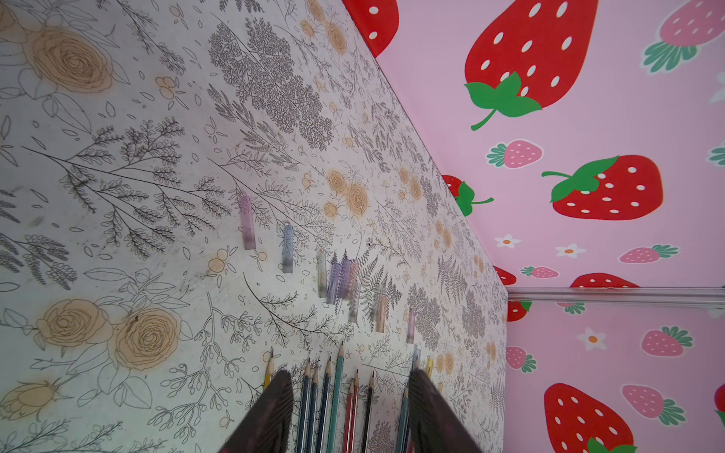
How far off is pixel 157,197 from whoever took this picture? 0.192 m
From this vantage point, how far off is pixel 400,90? 0.497 m
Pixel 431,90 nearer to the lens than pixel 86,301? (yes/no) no
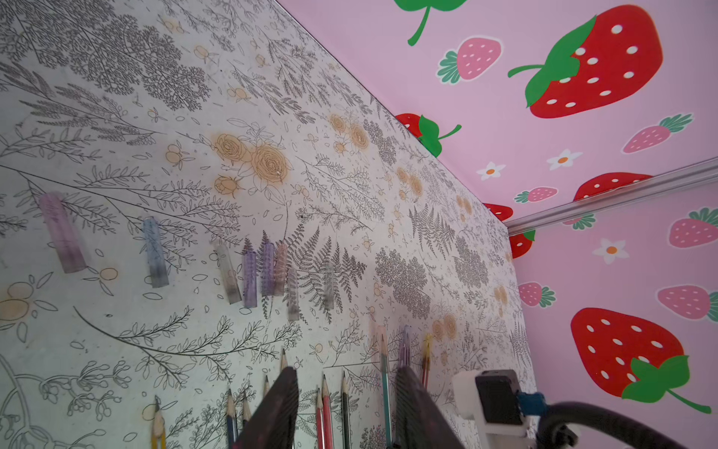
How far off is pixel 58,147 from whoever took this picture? 0.168 m
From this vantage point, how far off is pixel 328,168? 0.331 m
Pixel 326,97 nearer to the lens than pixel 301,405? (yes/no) no
